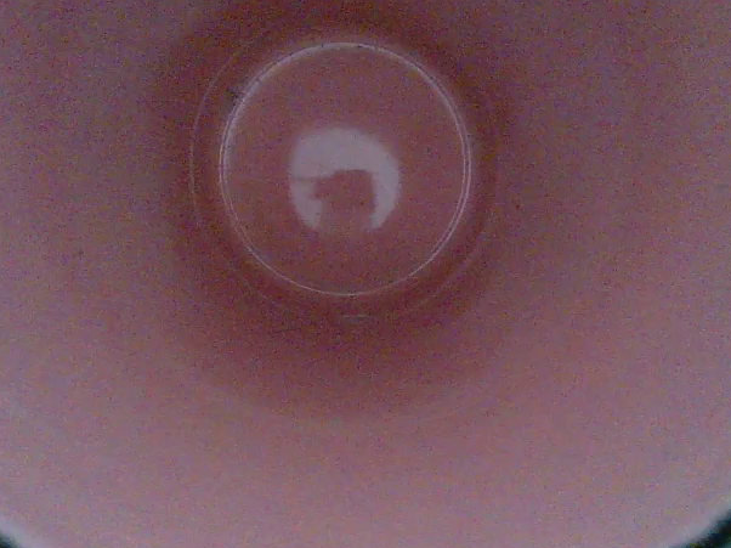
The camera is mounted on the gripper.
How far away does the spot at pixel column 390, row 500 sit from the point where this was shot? Its depth is about 2.6 in.
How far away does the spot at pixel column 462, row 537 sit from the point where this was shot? Its depth is about 2.3 in.
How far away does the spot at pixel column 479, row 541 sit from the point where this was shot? Its depth is about 2.3 in.
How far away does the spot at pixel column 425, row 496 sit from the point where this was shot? Its depth is about 2.7 in.
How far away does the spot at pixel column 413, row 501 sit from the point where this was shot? Its depth is about 2.6 in.
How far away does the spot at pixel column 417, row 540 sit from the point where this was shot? Its depth is about 2.3 in.
